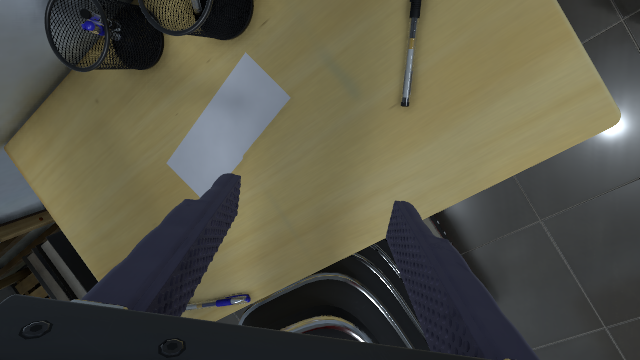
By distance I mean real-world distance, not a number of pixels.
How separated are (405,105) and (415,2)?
4.12 inches

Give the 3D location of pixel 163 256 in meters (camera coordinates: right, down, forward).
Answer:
(-0.048, 0.024, 0.112)

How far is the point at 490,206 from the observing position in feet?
3.74

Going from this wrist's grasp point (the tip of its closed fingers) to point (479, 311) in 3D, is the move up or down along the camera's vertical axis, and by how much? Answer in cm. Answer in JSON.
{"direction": "down", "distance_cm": 2.5}

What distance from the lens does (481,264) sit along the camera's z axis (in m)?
1.20

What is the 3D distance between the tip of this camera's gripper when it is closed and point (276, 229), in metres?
0.31

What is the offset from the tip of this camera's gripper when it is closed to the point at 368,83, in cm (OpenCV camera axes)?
(5.9, -12.7, 21.3)

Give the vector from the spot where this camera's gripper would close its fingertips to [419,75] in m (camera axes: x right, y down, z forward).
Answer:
(0.113, -0.131, 0.195)

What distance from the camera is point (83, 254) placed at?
25.06 inches

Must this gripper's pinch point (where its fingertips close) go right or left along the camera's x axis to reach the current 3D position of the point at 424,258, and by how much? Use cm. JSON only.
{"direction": "right", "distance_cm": 4.5}

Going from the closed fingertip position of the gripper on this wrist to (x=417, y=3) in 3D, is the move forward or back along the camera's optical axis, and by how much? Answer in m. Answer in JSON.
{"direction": "forward", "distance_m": 0.168}

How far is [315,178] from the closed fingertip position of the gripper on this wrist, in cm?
26.4

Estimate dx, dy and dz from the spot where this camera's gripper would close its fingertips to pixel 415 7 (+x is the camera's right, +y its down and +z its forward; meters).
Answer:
(0.102, -0.194, 0.169)

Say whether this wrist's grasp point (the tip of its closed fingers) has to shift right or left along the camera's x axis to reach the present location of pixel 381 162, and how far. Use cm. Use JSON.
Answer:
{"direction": "right", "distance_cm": 7.7}

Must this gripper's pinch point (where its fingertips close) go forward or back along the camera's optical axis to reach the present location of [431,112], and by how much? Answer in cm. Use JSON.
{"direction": "forward", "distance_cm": 20.1}

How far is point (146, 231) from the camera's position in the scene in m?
0.58

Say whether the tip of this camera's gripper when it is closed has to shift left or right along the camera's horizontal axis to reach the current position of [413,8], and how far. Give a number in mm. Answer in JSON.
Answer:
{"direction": "right", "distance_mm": 100}

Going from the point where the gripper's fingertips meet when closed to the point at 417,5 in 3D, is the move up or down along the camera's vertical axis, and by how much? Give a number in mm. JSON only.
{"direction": "up", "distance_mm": 196}
